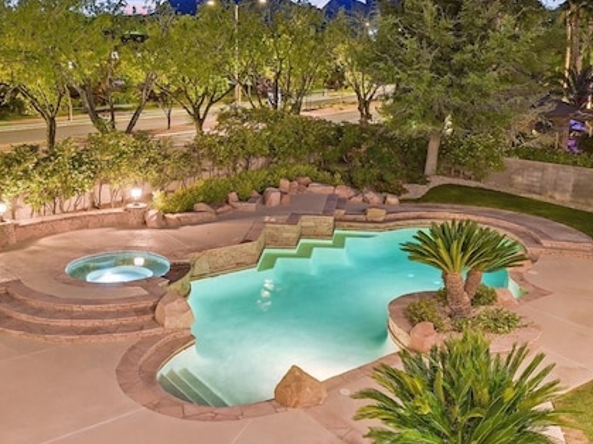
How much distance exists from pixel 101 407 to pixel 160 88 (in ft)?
53.4

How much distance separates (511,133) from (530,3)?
206 inches

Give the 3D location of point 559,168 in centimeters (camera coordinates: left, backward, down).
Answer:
(-794, -1868, -162)

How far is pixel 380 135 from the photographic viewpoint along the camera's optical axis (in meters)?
21.3

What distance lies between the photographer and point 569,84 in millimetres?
29030

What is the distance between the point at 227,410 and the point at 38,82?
13.0 metres

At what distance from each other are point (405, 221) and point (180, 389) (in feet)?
31.7

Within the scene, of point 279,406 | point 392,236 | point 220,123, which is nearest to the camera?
point 279,406

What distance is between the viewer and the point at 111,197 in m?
16.0

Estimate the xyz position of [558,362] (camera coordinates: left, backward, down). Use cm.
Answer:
(-382, -916, 205)

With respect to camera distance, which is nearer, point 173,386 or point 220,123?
point 173,386

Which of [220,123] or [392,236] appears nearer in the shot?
[392,236]

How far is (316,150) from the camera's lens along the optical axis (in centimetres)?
2111

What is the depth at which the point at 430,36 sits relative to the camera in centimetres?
1788

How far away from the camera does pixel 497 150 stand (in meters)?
20.2

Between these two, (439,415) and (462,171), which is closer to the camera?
(439,415)

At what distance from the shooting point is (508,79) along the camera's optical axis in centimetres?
2009

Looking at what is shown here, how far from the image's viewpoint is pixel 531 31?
1757 cm

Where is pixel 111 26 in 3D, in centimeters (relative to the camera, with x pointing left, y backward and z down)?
(567, -1815, -599)

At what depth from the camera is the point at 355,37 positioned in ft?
85.8

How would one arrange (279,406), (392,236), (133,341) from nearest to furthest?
1. (279,406)
2. (133,341)
3. (392,236)

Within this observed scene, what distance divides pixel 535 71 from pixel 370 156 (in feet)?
26.4

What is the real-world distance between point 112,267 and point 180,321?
3.27 meters
